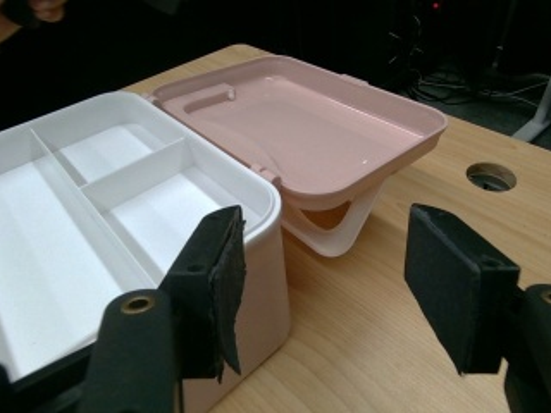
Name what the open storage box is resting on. A wooden table
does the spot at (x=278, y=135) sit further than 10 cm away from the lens Yes
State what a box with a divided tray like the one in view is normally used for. It is used for storing and sorting small items.
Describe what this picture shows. A pink storage box with a white divided tray and its lid open sits on a light wooden table, with black gripper fingers in the foreground.
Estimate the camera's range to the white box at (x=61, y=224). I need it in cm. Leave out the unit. 23.9
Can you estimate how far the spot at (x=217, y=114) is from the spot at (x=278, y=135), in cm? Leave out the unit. 6.5
